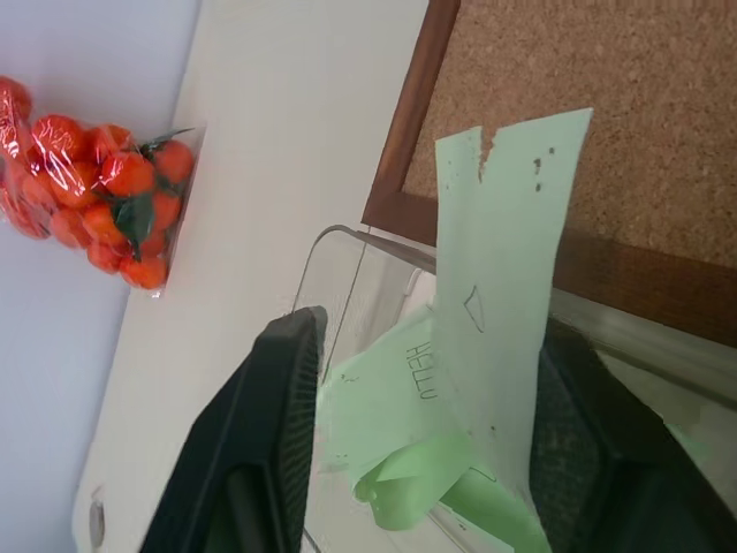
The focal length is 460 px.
> How much distance separates the camera from the spot at pixel (518, 464)?
3.0 in.
> Say how far the spot at pixel (468, 525) is from the spot at pixel (585, 19).
6.6 in.
> what is distance of the spot at pixel (468, 525) to the camera
5.5 in.
> Now find how far the spot at pixel (518, 464) is from the spot at pixel (61, 214).
18.0 in.
> Give the depth of the spot at pixel (605, 267) relative to the camera.
5.1 in.
> What's the camera's distance to the spot at pixel (61, 214)?
15.9 in.
